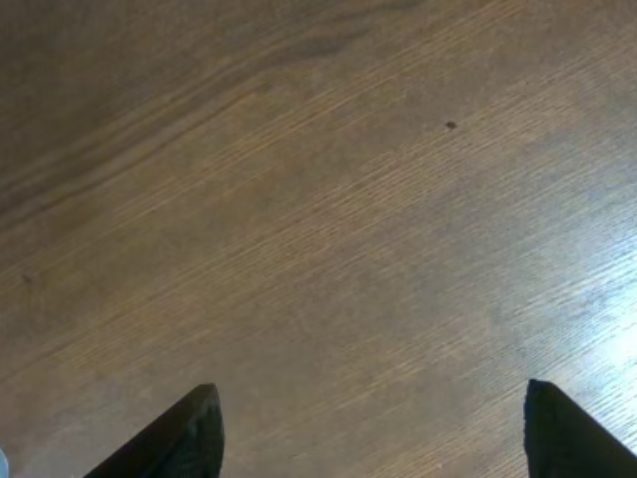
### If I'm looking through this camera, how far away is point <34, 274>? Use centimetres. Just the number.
32.8

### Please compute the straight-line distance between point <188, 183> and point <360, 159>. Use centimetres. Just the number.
9.9

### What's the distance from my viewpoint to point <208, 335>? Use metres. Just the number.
0.322

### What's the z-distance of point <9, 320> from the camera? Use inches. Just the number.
13.1

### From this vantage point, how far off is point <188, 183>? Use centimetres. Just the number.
31.4

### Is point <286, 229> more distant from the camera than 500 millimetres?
No

